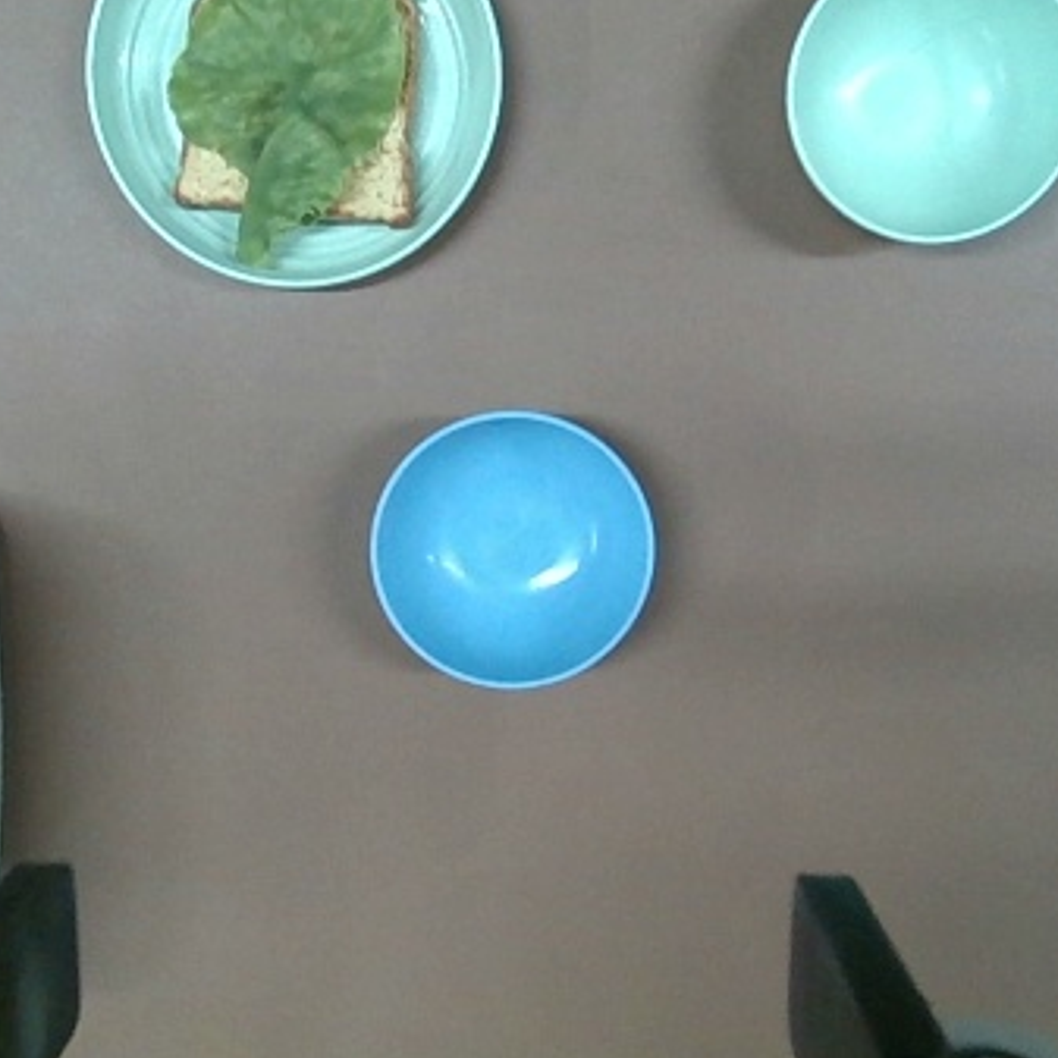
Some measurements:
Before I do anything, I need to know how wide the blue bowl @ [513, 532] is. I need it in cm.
13.7 cm
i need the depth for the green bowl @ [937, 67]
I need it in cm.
58.3 cm
